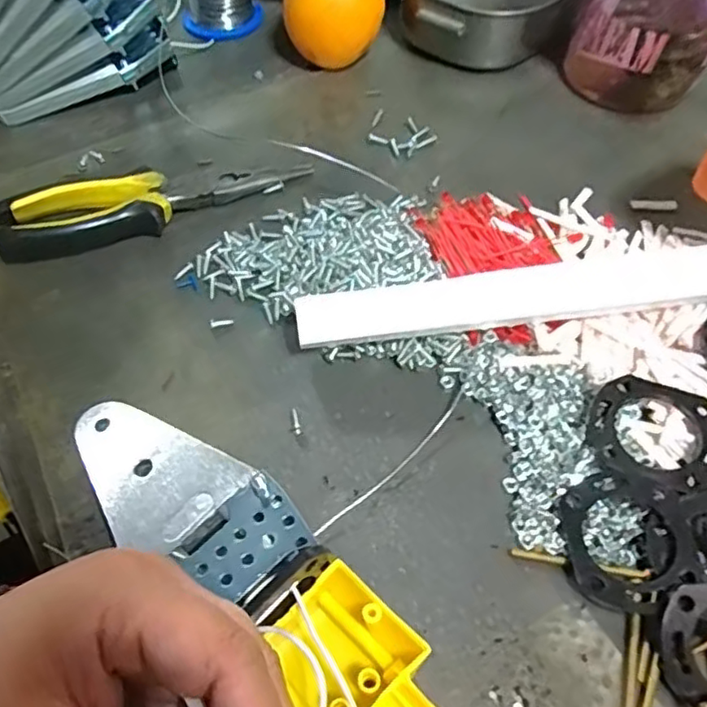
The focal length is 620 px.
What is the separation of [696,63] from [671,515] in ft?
1.03

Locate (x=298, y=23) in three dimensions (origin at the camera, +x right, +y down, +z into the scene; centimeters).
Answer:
(-4.2, -23.2, 45.3)

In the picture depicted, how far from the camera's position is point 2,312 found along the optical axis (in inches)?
13.30

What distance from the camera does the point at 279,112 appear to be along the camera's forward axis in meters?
0.45

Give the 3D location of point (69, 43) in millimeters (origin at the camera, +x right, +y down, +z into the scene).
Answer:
(-194, -209, 414)

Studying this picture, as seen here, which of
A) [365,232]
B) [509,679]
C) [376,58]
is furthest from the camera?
[376,58]

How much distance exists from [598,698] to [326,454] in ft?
0.48

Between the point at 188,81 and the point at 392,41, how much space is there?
16.2cm

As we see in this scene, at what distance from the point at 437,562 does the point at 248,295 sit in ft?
0.58

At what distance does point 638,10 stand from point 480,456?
339 millimetres

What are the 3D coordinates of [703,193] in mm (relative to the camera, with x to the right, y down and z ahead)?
(175, -80, 346)

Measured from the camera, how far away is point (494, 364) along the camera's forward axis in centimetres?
32.7

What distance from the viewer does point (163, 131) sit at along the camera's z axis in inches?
16.99

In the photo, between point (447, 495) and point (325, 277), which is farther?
point (325, 277)

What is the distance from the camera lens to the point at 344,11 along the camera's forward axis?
451 mm

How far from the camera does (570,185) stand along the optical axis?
415mm

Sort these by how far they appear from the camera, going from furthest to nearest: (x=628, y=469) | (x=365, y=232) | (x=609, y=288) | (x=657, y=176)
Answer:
(x=657, y=176), (x=365, y=232), (x=609, y=288), (x=628, y=469)

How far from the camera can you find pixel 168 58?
1.520ft

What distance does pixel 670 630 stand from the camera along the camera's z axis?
24.8cm

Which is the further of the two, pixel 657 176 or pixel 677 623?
pixel 657 176

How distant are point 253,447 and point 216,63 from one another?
1.102 feet

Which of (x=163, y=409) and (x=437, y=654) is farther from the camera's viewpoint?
(x=163, y=409)

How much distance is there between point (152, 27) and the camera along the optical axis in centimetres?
43.9
